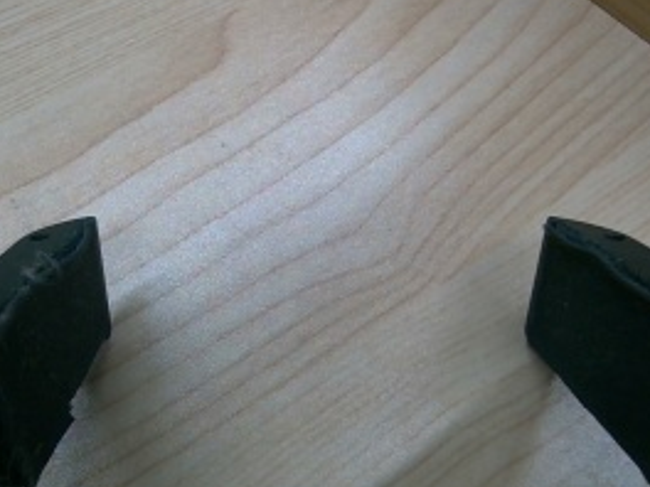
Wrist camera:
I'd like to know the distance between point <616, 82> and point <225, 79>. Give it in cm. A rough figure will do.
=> 9
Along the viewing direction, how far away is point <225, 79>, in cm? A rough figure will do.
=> 13
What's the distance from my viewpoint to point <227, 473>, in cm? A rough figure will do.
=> 9
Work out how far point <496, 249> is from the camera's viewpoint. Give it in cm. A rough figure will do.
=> 11
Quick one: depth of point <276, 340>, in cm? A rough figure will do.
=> 10
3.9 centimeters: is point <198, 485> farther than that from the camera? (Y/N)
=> Y
